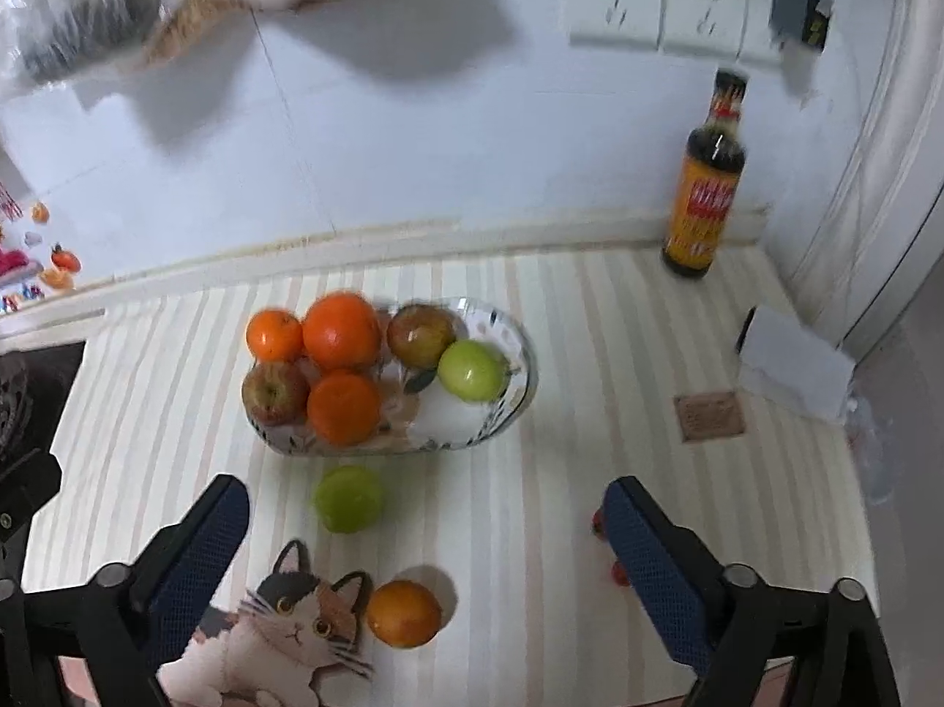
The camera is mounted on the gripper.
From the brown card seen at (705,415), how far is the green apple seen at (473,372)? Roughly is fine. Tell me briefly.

roughly 23 centimetres

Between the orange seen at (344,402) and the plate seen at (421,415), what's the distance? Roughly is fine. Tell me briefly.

8 centimetres or so.

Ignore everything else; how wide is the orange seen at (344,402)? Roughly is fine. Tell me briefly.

My estimate is 6 centimetres.

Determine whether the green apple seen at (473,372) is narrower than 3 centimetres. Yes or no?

no

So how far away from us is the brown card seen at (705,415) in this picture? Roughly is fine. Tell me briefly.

The brown card seen at (705,415) sits about 37 centimetres away.

